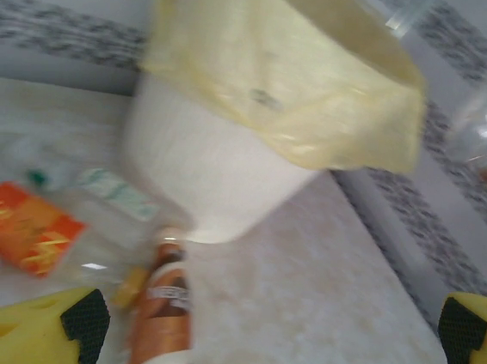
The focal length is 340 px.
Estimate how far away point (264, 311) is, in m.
0.431
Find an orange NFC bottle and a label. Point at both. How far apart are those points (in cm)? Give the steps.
Orange NFC bottle: at (159, 340), depth ≈ 27.9 cm
Label: at (98, 181), depth ≈ 33.8 cm
Offset across the image ≈ 15.5 cm
Depth offset = 33.8 - 27.9 = 5.9 cm
Total distance = √(offset across the image² + depth offset²) = √(15.5² + 5.9²) = 16.6 cm
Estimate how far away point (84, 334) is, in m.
0.084
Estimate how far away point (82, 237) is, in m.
0.355
